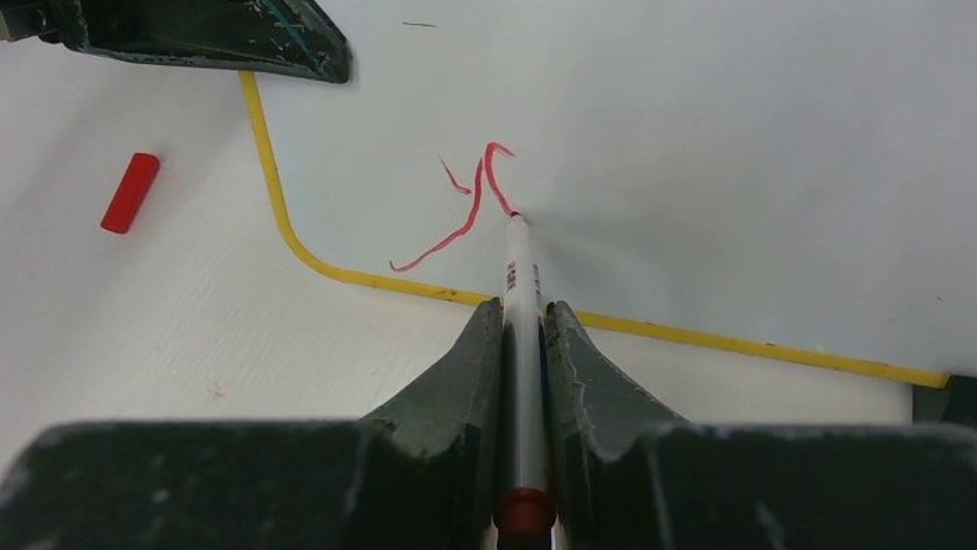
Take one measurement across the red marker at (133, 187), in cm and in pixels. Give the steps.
Actual span ≈ 4.4 cm
Edges: (111, 232), (150, 155)
Span in pixels = √((150 − 111)² + (232 − 155)²) = 86 px
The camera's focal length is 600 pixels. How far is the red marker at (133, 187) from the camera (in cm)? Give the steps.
Distance from the camera = focal length × actual span ÷ span in pixels = 600 × 4.4 ÷ 86 = 30.7 cm
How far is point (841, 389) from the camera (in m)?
0.233
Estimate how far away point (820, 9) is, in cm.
16.1
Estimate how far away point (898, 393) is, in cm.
23.0
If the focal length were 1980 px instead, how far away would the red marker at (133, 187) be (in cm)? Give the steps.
Distance from the camera = focal length × actual span ÷ span in pixels = 1980 × 4.4 ÷ 86 = 101.3 cm
